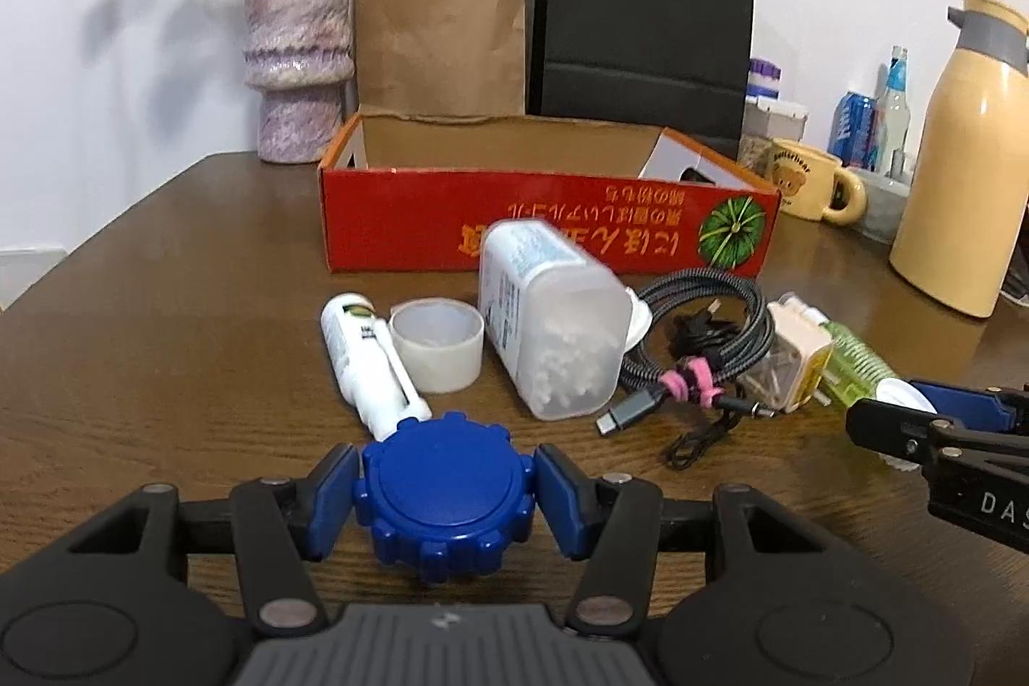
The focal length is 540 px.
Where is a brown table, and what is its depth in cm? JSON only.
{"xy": [163, 345], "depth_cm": 27.5}
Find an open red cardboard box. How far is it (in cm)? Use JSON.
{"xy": [584, 194], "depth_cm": 33.1}
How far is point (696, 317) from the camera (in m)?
0.281
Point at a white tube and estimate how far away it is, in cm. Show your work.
Pixel: (365, 356)
Endpoints: (336, 380), (395, 351)
Size in pixels = sqrt((395 - 336)**2 + (380 - 351)**2) = 66 px
Real size ~ 2.8 cm
Distance from the camera = focal length * real size / size in pixels = 540 * 2.8 / 66 = 22.9 cm
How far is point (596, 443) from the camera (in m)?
0.221
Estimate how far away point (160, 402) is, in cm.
23.5
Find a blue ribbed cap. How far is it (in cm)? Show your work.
Pixel: (445, 491)
Endpoints: (356, 497), (534, 497)
Size in pixels = 534 - 356 = 178 px
Real size ~ 4.6 cm
Distance from the camera = focal length * real size / size in pixels = 540 * 4.6 / 178 = 14.0 cm
